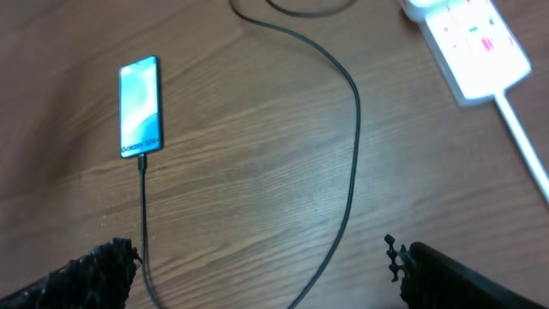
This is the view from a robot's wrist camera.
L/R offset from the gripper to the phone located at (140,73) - Left 8.4 inches.
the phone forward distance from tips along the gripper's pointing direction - 15.0 inches.
